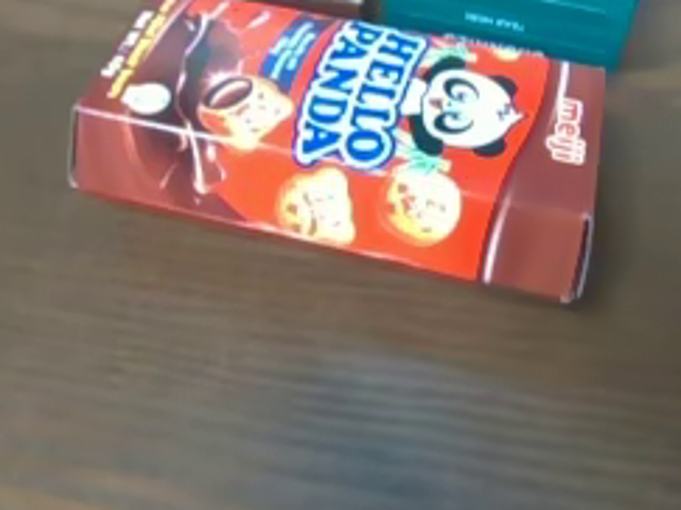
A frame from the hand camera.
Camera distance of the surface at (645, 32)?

13.1 inches

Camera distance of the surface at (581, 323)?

10.3 inches

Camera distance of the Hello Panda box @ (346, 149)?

9.5 inches

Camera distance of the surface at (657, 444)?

9.5 inches

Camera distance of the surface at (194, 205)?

10.4 inches

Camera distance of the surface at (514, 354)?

10.0 inches

